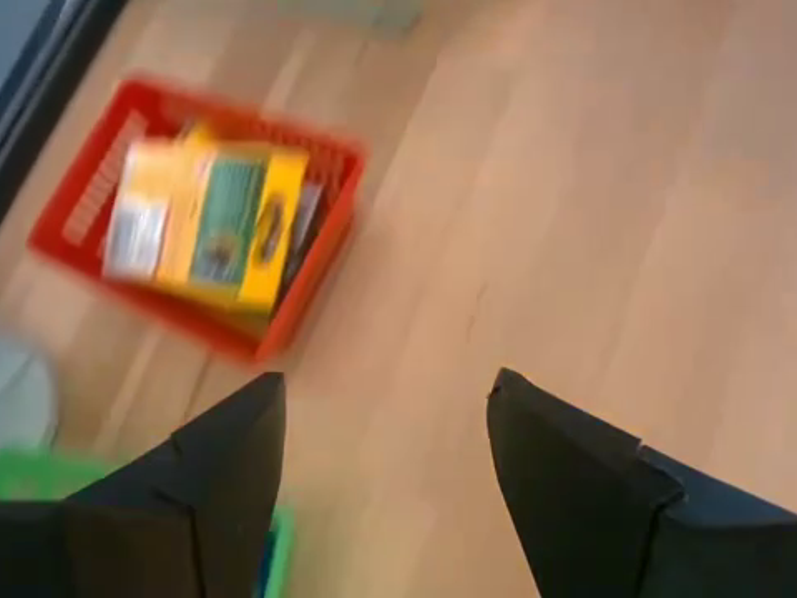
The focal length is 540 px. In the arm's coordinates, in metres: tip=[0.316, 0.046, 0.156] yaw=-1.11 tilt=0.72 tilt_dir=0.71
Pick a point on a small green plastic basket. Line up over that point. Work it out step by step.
Small green plastic basket: pixel (29, 474)
Where the gripper would land: (428, 455)
Error right in the picture ~ -0.185 m
Error up in the picture ~ -0.010 m
Picture right, in the arm's axes = (cos(yaw), sin(yaw)) = (cos(-1.11), sin(-1.11)) = (0.445, -0.896)
Picture up, in the arm's axes = (-sin(yaw), cos(yaw)) = (0.896, 0.445)
Move = error right * picture right + error up * picture up = -0.185 * (0.445, -0.896) + (-0.010) * (0.896, 0.445) = (-0.091, 0.161) m
Goal = tip + move = (0.316, 0.046) + (-0.091, 0.161) = (0.225, 0.207) m
Length of the move = sqrt((-0.091)**2 + 0.161**2) = 0.185 m
Lined up before the move (within 0.02 m)? 0.185 >= 0.02, so no
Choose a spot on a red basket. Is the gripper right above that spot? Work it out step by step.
Red basket: pixel (151, 110)
Where the gripper would land: (428, 455)
Error right in the picture ~ -0.141 m
Error up in the picture ~ 0.185 m
Picture right, in the arm's axes = (cos(yaw), sin(yaw)) = (cos(-1.11), sin(-1.11)) = (0.445, -0.896)
Picture up, in the arm's axes = (-sin(yaw), cos(yaw)) = (0.896, 0.445)
Move = error right * picture right + error up * picture up = -0.141 * (0.445, -0.896) + 0.185 * (0.896, 0.445) = (0.103, 0.209) m
Goal = tip + move = (0.316, 0.046) + (0.103, 0.209) = (0.419, 0.255) m
Length of the move = sqrt(0.103**2 + 0.209**2) = 0.233 m
Lined up (within 0.02 m)? 0.233 >= 0.02, so no
